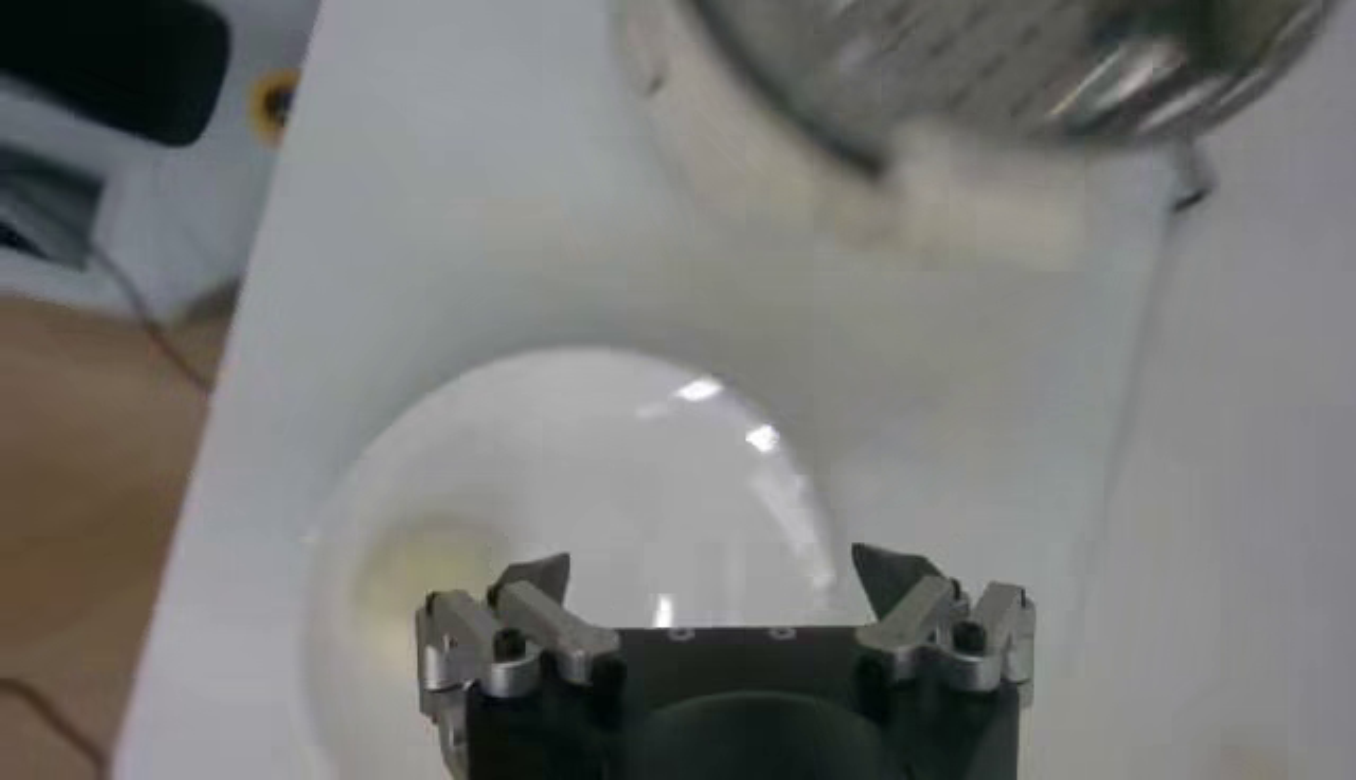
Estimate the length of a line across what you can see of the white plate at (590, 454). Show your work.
Real size ≈ 29.1 cm
Edges: (306, 632), (786, 447)
Apparent size = √((786 - 306)² + (632 - 447)²) = 514 px
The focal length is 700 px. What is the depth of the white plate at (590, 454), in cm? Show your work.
Distance from the camera = focal length · real size / apparent size = 700 · 29.1 / 514 = 39.6 cm
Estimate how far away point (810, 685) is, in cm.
14.8
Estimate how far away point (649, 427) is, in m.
0.42
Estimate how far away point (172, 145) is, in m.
0.81
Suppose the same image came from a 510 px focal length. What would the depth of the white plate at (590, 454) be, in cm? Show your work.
Distance from the camera = focal length · real size / apparent size = 510 · 29.1 / 514 = 28.9 cm
